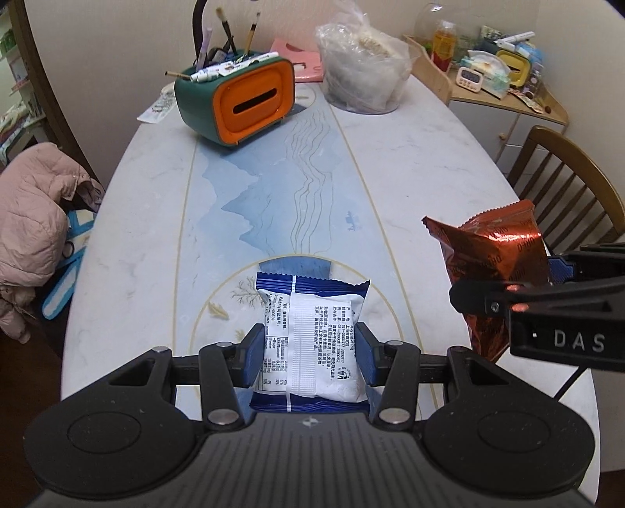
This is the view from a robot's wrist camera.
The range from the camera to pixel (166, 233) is 16.0 in.
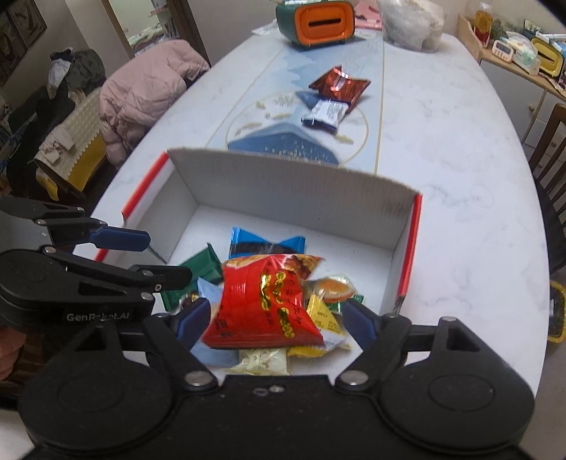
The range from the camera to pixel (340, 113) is 15.9 in.
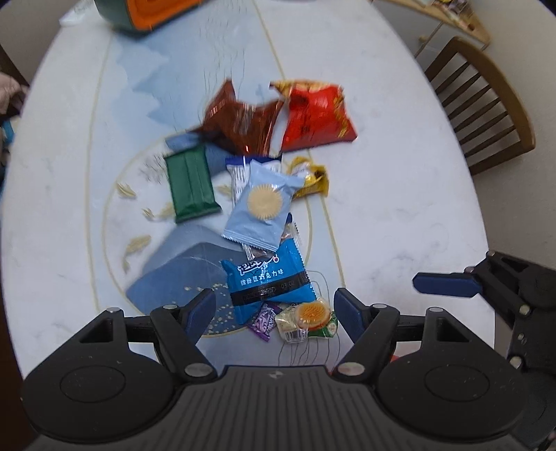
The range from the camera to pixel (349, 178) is 12.8 in.
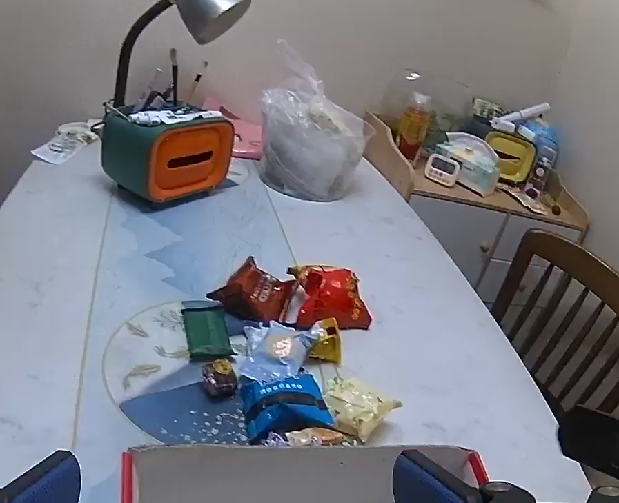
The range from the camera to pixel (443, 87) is 54.2 in.
